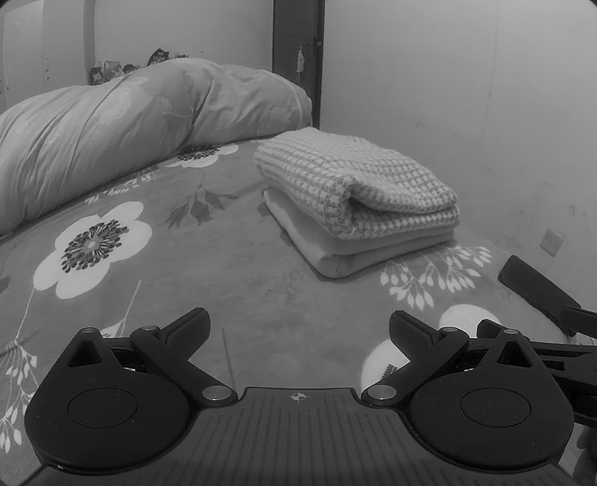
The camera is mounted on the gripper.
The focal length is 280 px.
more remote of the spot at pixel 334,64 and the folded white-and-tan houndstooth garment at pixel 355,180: the spot at pixel 334,64
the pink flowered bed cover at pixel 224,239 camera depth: 403 millimetres
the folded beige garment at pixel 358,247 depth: 322 millimetres
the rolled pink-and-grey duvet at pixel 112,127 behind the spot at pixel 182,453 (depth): 435 millimetres
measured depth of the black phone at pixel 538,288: 289 millimetres
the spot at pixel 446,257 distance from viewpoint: 360 millimetres
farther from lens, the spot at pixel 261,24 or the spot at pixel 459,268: the spot at pixel 261,24
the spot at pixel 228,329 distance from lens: 272 millimetres
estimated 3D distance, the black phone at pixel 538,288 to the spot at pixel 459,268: 134 millimetres
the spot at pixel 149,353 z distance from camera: 75 millimetres
